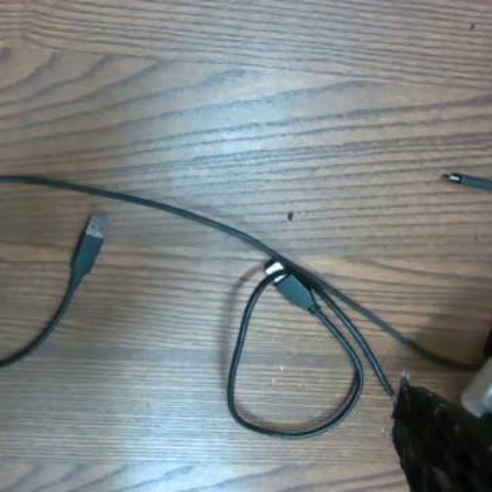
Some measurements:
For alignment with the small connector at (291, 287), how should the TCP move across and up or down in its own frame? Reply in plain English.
It's 74 mm to the right and 90 mm down in the gripper's frame.
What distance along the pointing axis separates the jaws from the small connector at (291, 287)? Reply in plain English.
Still 195 mm.
